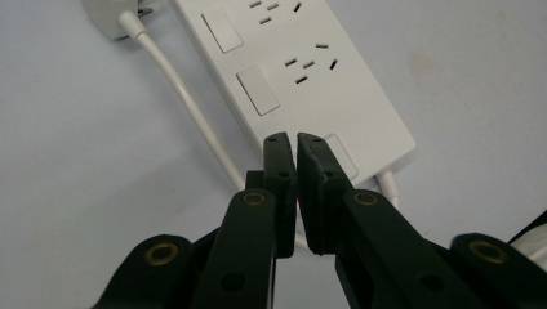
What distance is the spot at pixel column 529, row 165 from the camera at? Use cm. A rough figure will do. Roughly 20 centimetres
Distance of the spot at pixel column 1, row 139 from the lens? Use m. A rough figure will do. Roughly 0.17 metres
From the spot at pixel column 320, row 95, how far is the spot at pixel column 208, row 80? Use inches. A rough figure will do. Roughly 3 inches
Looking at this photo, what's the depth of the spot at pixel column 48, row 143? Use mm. Roughly 170 millimetres
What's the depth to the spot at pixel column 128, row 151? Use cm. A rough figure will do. Roughly 17 centimetres
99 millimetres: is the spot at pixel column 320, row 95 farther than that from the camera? Yep
